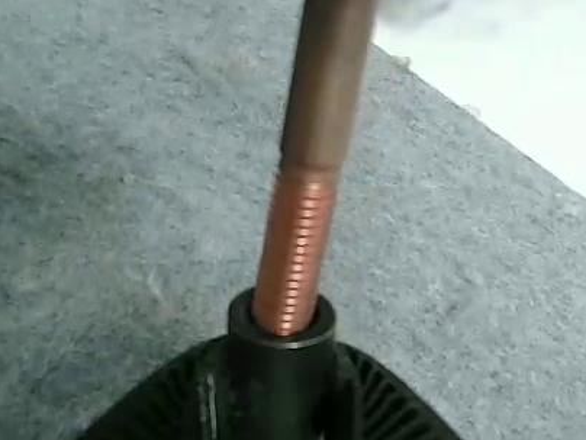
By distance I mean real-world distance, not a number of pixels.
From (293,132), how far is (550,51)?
14.16 inches

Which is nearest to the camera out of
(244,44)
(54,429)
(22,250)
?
(54,429)

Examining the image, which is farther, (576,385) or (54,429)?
(576,385)

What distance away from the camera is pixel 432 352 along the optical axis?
270mm

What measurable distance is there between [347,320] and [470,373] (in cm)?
5.7

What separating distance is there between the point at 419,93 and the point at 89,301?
0.29m

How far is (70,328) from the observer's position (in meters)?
0.22

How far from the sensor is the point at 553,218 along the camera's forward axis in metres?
0.39

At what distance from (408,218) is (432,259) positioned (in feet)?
0.09

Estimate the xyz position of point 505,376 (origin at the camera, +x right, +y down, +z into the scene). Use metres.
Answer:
(0.090, 0.067, 0.275)

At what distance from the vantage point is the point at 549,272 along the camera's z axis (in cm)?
34.5

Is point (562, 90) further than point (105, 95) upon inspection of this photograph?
Yes

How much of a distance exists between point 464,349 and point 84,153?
0.18 m

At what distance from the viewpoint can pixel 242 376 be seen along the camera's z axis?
0.366 feet

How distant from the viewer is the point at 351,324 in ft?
0.87

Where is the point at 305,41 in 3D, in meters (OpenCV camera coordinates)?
(0.002, -0.025, 0.092)

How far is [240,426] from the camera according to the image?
0.12 meters

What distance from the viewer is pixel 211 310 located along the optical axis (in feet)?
0.80

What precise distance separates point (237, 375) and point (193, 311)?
0.13 meters

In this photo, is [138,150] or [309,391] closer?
[309,391]

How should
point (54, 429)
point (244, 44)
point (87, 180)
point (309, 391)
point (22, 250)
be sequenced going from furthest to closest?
point (244, 44) > point (87, 180) > point (22, 250) > point (54, 429) > point (309, 391)

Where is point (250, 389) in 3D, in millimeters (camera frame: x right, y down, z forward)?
(-7, 29, 112)

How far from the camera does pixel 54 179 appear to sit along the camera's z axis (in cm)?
26.4
